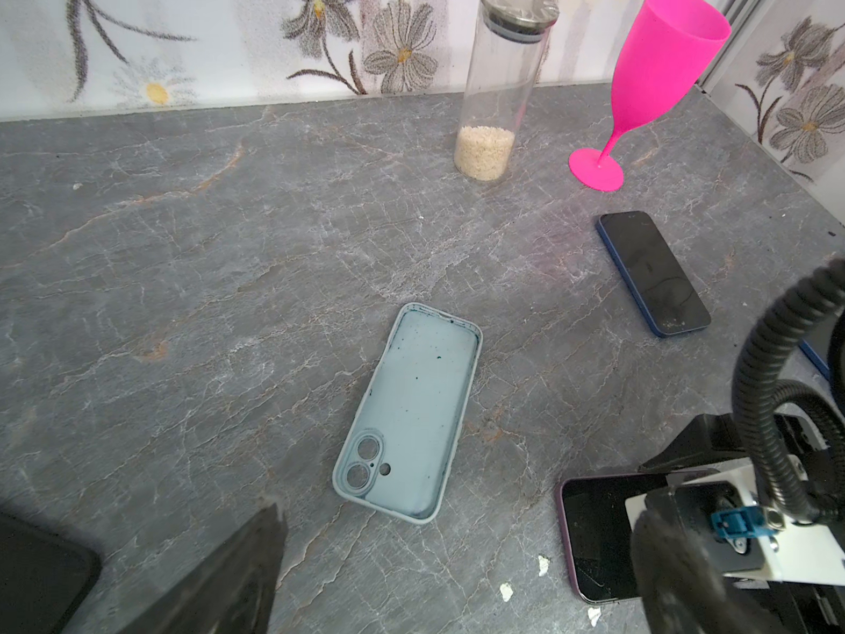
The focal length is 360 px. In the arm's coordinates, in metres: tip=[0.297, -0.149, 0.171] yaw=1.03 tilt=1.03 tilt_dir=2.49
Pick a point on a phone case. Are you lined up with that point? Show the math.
Phone case: pixel (391, 471)
Where the gripper would land if lowered vertically: (409, 544)
Gap right in the image ≈ -0.015 m
Gap up in the image ≈ 0.041 m
Image right, in the arm's axes = (cos(yaw), sin(yaw)) = (cos(1.03), sin(1.03)) = (0.515, 0.857)
Image up, in the arm's axes = (-sin(yaw), cos(yaw)) = (-0.857, 0.515)
Move = gap right * image right + gap up * image up = -0.015 * (0.515, 0.857) + 0.041 * (-0.857, 0.515) = (-0.043, 0.008) m
Goal = tip + move = (0.297, -0.149) + (-0.043, 0.008) = (0.254, -0.141) m
Length of the move = sqrt((-0.043)^2 + 0.008^2) = 0.044 m
Lined up (within 0.02 m)? 0.044 >= 0.02, so no
